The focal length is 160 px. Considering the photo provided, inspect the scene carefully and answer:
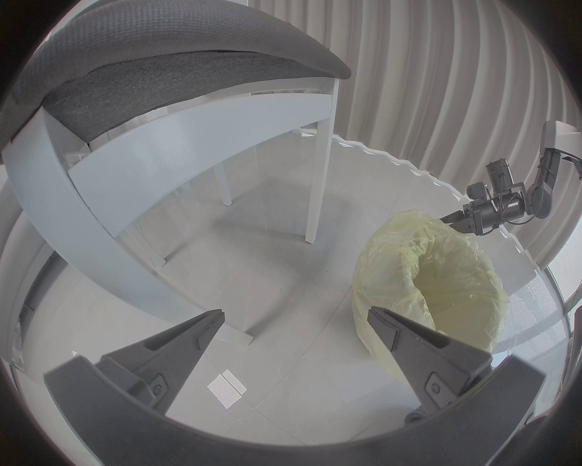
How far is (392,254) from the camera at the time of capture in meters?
0.182

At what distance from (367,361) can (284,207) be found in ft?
1.815

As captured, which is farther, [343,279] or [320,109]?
[343,279]

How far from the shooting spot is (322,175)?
319 millimetres

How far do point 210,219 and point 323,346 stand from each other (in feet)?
1.790

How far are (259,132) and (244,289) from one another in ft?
1.214

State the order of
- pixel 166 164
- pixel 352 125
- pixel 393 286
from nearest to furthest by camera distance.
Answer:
pixel 166 164
pixel 393 286
pixel 352 125

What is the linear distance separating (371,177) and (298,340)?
2.859ft

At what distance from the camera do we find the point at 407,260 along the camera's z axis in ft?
0.543

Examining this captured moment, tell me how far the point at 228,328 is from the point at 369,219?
0.579 meters

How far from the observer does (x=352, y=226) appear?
548 mm

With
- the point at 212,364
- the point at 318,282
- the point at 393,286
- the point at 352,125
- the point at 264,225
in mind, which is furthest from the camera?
the point at 352,125

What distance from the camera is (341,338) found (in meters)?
0.312

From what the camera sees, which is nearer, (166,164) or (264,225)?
(166,164)

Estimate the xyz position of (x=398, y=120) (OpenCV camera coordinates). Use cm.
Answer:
(78.5, -83.0, 86.1)

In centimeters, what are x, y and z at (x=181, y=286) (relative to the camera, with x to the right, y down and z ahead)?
(-31.6, 15.2, 38.0)

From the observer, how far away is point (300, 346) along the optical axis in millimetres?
303

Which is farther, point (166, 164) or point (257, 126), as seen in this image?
point (257, 126)

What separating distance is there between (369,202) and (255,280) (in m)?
0.565

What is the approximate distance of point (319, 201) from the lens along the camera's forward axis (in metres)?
0.372

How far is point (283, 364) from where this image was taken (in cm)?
27.5

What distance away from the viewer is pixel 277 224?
54.3 centimetres

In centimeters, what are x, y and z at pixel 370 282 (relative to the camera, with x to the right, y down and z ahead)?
(10.9, 6.8, 19.8)
